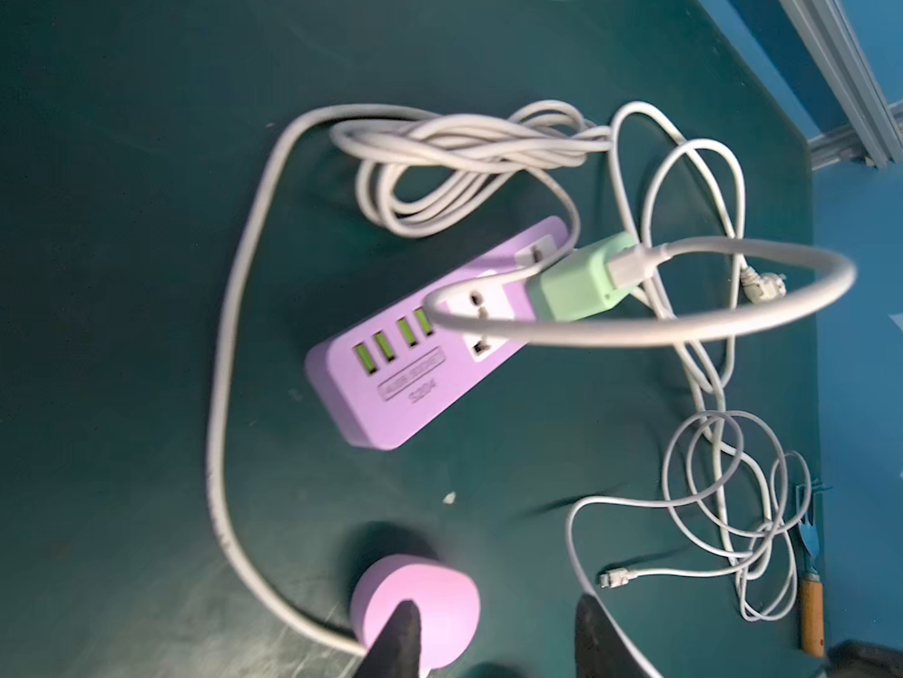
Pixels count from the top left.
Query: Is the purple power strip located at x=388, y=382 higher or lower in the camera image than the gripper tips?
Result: In the camera image, the purple power strip located at x=388, y=382 appears higher than the gripper tips.
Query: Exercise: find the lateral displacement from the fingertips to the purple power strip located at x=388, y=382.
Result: Estimate: 4 cm left.
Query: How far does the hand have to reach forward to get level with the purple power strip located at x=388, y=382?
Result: About 9 cm, forward only.
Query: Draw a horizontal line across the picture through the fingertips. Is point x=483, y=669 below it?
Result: Yes.
